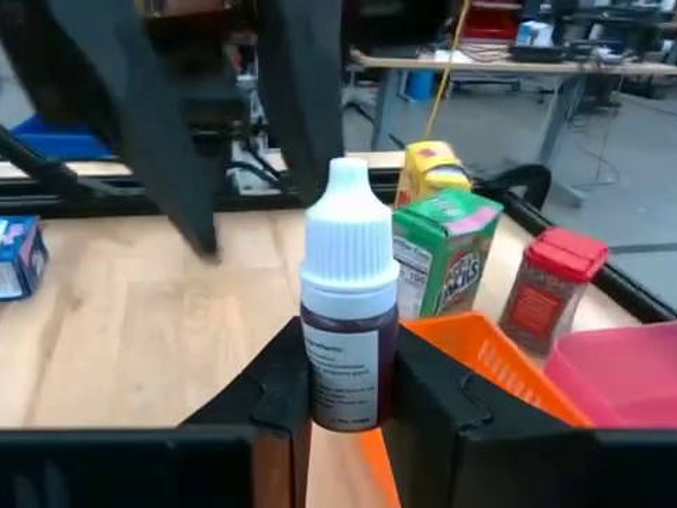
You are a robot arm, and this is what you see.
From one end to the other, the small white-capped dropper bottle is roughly 0.05 meters.
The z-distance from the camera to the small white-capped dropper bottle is 0.08 meters.
